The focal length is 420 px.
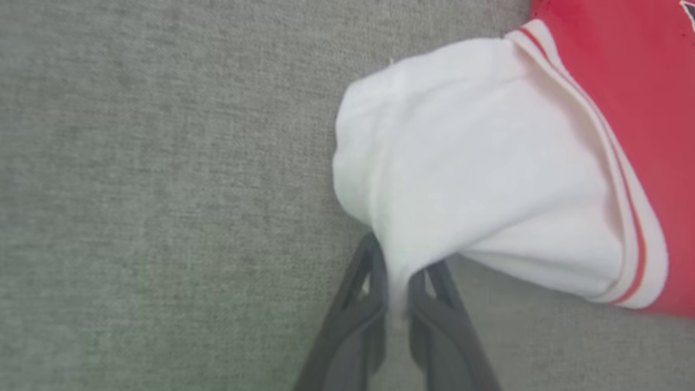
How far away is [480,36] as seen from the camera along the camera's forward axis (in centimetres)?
14.9

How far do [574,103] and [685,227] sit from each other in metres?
0.069

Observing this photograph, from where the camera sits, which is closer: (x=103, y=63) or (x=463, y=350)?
(x=463, y=350)

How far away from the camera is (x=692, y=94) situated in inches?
6.35

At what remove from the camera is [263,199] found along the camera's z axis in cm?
12.3

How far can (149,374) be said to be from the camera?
0.110m

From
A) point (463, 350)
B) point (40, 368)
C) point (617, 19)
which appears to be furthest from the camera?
point (617, 19)

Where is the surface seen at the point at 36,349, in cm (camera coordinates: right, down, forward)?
(-7.3, 3.6, 10.7)

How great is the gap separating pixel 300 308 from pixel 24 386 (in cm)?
6.5

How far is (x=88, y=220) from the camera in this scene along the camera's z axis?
11.4 cm

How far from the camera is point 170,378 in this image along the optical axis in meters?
0.111

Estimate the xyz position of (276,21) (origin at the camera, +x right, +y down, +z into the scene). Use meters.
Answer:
(-0.021, -0.054, 0.136)

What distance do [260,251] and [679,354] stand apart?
0.523 ft

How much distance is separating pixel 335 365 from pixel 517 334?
85 millimetres

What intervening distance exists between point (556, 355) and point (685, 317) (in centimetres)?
6.7

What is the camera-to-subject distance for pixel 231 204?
121 millimetres

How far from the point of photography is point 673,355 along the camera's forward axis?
140 millimetres

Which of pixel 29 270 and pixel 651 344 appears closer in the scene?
pixel 29 270

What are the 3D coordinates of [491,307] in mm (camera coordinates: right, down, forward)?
(46, 36, 128)

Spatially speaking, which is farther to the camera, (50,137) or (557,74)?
(557,74)

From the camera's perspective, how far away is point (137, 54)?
126 mm

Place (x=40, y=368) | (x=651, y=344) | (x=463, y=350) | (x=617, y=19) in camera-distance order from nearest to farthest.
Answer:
(x=463, y=350) < (x=40, y=368) < (x=651, y=344) < (x=617, y=19)

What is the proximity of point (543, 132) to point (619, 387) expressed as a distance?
9.7cm
